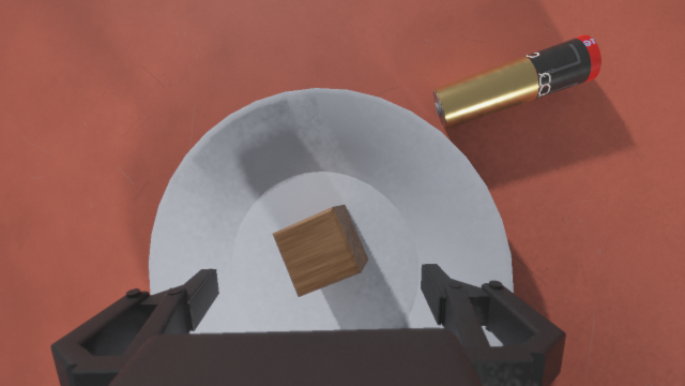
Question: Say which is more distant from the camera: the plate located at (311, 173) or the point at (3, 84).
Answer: point at (3, 84)

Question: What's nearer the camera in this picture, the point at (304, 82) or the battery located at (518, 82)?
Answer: battery located at (518, 82)

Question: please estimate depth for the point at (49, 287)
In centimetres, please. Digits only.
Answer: 23.0

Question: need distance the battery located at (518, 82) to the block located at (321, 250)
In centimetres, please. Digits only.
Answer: 11.8

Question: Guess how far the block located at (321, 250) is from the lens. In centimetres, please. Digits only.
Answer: 15.5

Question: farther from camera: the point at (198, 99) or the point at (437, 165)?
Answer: point at (198, 99)

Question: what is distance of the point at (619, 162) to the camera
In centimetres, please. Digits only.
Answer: 16.3

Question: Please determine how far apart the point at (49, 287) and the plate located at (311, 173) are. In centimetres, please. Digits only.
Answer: 20.3

